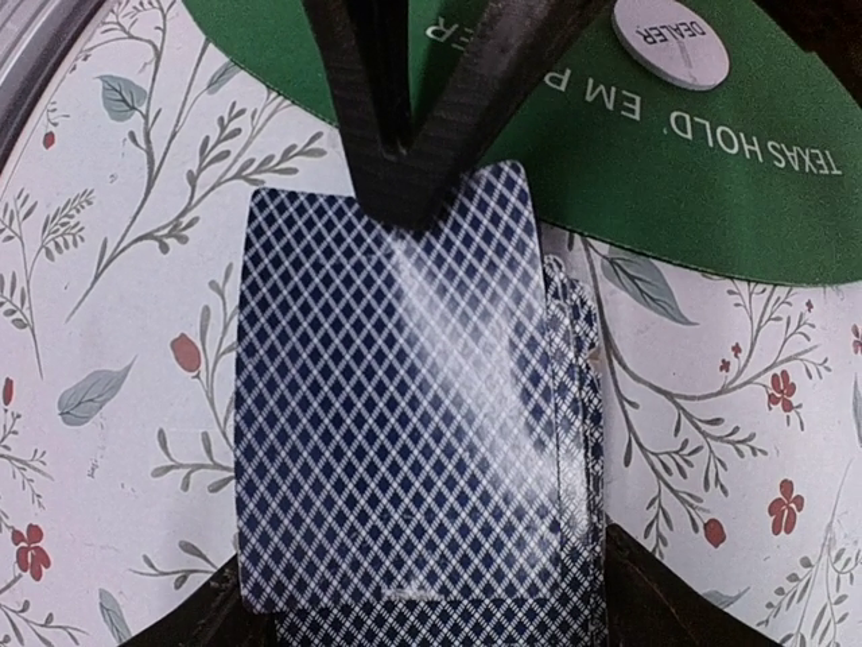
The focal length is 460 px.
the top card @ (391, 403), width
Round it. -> 2 inches.
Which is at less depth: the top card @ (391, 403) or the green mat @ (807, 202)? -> The top card.
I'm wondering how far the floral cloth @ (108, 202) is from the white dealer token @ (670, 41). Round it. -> 8 inches.
